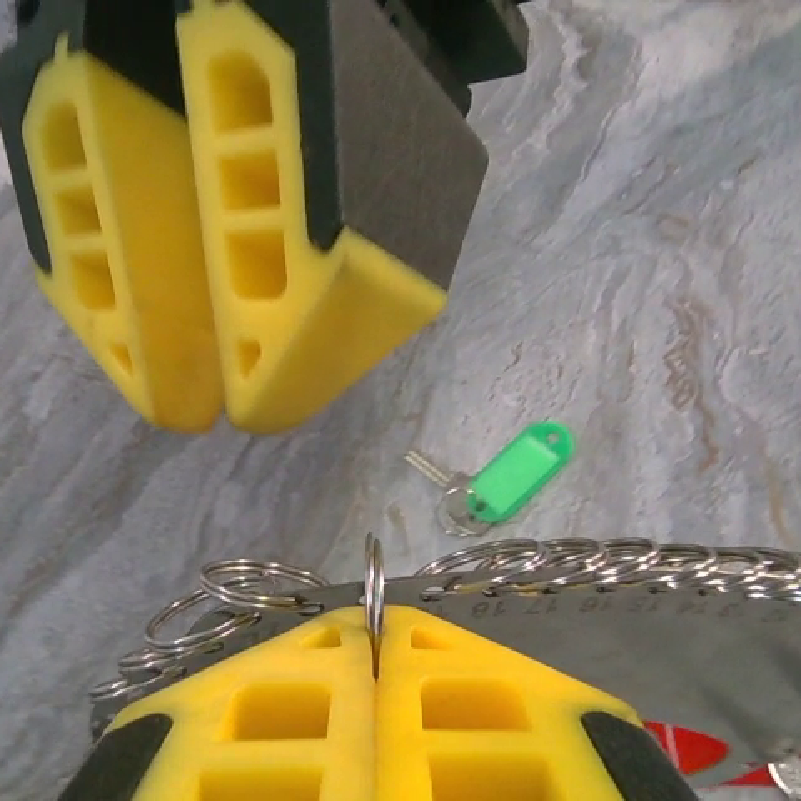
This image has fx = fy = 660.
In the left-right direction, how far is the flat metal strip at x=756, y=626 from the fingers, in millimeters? It's 65 mm to the right.
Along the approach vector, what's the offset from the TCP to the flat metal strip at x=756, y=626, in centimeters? 1.5 cm in the pointing direction.
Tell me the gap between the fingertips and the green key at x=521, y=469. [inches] I estimate 6.5 in.
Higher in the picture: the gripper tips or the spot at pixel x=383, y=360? In the picture, the spot at pixel x=383, y=360 appears higher than the gripper tips.
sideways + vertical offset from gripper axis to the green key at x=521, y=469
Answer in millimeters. Go 57 mm to the right and 58 mm down.
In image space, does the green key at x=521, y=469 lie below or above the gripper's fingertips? In the shot, the green key at x=521, y=469 is above the gripper's fingertips.
